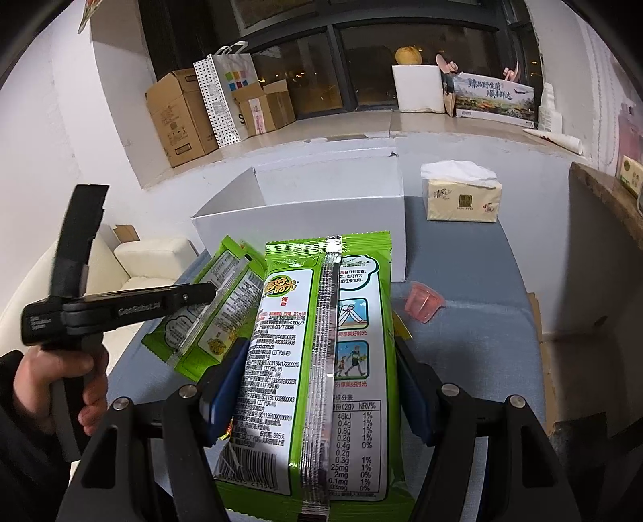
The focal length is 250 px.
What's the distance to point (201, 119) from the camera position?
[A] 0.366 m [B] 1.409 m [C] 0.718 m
[C]
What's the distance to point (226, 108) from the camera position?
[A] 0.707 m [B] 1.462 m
[A]
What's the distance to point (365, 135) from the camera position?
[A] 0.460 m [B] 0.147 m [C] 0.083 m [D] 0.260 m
[A]
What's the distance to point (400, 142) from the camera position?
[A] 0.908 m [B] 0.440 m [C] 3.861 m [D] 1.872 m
[B]
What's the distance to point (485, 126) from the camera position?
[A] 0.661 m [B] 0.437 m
[B]
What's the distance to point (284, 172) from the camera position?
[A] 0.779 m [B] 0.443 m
[B]
